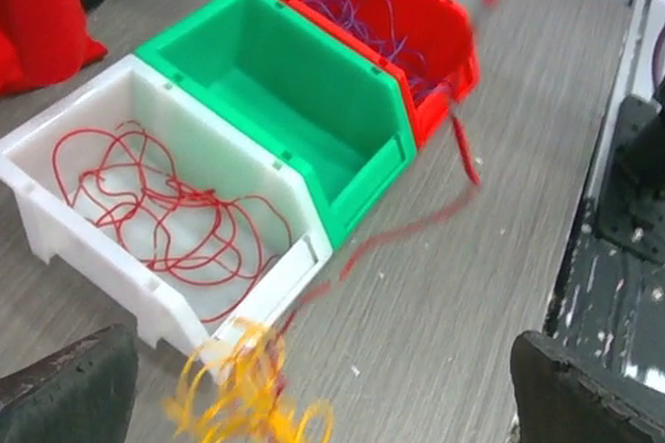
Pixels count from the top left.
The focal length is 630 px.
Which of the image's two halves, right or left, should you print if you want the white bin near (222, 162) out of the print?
right

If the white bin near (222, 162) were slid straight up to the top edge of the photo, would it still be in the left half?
yes

